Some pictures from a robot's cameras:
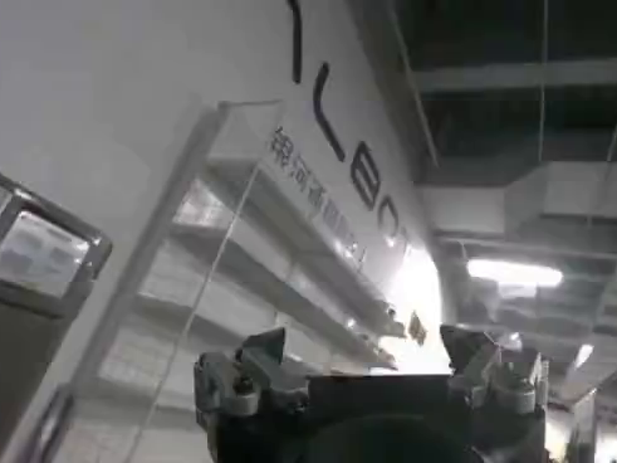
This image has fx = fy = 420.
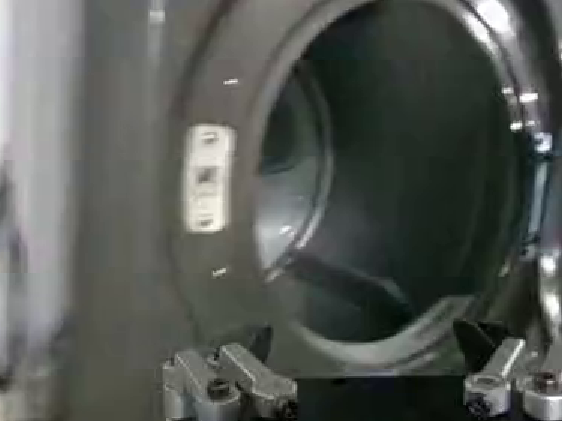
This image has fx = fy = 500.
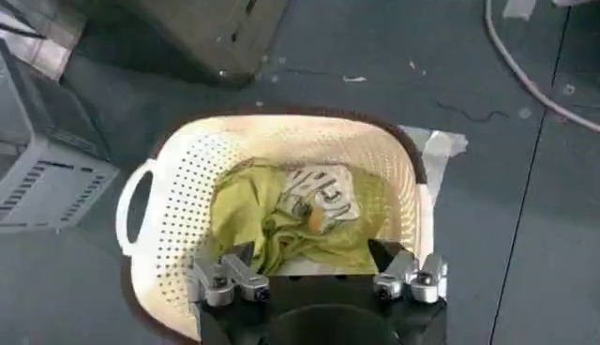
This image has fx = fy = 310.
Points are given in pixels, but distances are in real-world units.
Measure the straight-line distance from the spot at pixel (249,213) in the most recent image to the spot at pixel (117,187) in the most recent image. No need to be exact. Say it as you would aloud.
Thirty-nine centimetres
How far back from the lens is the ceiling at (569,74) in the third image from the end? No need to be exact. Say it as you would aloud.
Two hundred eighty centimetres
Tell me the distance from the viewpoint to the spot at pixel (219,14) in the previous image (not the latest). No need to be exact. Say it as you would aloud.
Thirty-seven centimetres
